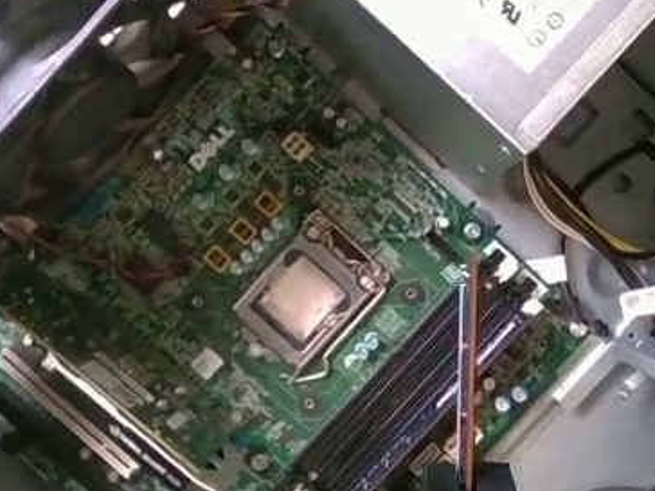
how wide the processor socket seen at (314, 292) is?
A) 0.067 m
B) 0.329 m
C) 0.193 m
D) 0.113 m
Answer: A
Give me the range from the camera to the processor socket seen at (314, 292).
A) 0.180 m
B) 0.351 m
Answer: B
